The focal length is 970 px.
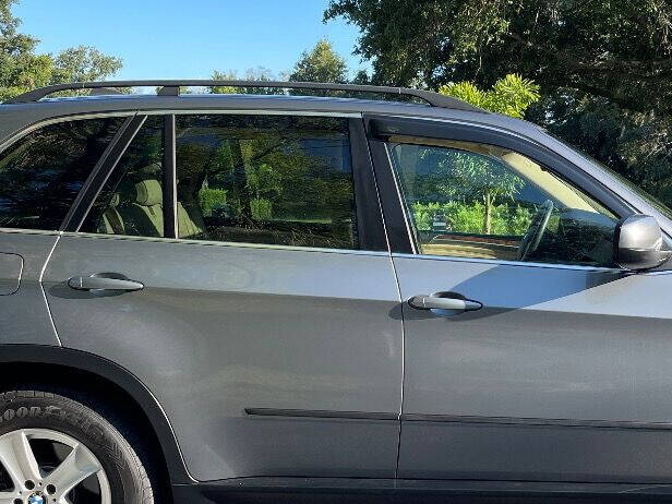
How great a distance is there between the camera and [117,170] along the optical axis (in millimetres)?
3644

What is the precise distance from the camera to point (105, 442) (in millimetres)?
3476

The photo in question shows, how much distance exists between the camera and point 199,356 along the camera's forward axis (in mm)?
3429

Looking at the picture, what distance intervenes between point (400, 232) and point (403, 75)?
14.8m

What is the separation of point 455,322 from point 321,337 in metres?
0.46

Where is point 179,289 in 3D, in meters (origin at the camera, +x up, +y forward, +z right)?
(-0.12, 3.43, -0.52)

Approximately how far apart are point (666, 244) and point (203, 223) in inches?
65.3

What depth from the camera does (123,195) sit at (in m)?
3.62

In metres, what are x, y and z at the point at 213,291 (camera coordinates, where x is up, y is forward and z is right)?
(-0.13, 3.41, -0.41)

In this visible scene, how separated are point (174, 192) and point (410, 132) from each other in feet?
2.89

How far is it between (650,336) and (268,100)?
5.45 ft

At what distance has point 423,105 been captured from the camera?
3.73m

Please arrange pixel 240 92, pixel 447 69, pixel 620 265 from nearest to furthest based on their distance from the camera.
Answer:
pixel 620 265 < pixel 240 92 < pixel 447 69

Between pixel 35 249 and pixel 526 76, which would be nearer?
pixel 35 249

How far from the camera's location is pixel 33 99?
387cm

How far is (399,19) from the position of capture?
16409 millimetres

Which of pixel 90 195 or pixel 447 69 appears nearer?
pixel 90 195

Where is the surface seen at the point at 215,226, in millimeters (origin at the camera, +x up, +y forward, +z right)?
(95, 3572, -424)

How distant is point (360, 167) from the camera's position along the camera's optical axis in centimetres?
354

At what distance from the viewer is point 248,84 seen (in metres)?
3.84

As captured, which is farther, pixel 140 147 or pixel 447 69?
pixel 447 69

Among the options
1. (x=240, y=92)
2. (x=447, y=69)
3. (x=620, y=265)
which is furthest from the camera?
(x=447, y=69)

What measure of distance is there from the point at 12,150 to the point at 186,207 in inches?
26.9
